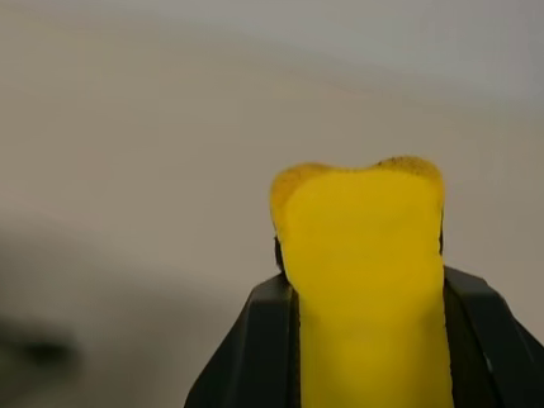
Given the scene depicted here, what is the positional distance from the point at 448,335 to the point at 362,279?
17 mm

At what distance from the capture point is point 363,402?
74 mm

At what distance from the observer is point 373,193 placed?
8.9 centimetres

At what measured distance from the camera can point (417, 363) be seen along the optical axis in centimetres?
7.7

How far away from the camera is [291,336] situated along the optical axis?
7.5 centimetres

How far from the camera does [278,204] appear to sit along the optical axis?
0.301 feet

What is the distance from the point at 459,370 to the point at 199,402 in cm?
3.9

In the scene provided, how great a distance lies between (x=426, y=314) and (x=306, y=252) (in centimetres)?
2.3

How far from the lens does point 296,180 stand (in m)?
0.09

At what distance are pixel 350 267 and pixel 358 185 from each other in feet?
0.05

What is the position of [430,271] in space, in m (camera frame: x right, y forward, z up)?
(0.028, 0.084, -0.012)

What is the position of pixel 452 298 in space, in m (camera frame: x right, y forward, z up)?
(0.031, 0.082, -0.016)

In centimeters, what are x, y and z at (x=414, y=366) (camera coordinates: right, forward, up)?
(2.3, 7.7, -2.6)

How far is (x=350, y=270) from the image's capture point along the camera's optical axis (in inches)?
3.32

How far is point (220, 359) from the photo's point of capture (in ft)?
0.24

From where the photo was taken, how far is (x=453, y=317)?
0.260 ft

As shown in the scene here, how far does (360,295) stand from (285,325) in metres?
0.01
